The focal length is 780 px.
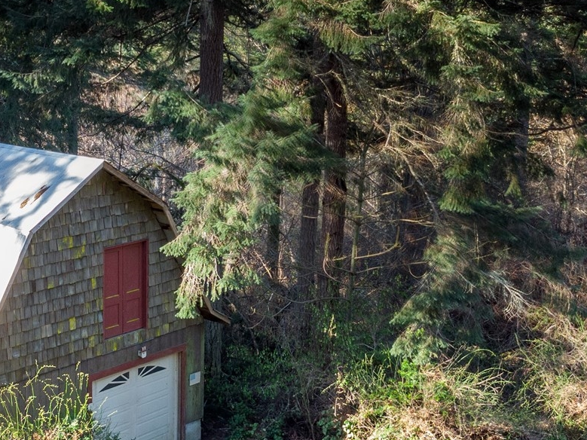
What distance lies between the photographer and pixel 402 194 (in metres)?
14.1

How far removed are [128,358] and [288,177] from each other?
12.4ft

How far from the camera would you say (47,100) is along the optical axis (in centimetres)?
1376

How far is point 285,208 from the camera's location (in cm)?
1803

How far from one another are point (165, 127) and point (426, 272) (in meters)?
5.73

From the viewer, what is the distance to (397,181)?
530 inches

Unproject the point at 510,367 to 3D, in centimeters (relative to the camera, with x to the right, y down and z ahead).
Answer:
(362, 245, 1271)

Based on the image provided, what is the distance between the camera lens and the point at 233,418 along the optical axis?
13348mm

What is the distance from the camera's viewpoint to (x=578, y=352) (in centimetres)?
1222

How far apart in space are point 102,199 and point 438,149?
4.98 metres

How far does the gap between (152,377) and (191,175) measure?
3.61 meters

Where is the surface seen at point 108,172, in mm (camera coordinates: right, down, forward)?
(-2600, -687, 11268)

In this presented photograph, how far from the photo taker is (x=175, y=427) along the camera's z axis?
1320cm

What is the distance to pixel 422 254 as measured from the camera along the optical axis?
14340 mm

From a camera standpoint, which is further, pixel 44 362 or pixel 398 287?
pixel 398 287

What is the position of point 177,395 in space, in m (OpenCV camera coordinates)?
(-1.89, 2.91, 13.13)

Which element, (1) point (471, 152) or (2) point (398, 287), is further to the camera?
(2) point (398, 287)

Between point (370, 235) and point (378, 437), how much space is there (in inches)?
195

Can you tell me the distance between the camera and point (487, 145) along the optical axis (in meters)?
10.6

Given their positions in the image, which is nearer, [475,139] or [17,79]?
[475,139]

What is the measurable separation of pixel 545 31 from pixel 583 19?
1.25 m
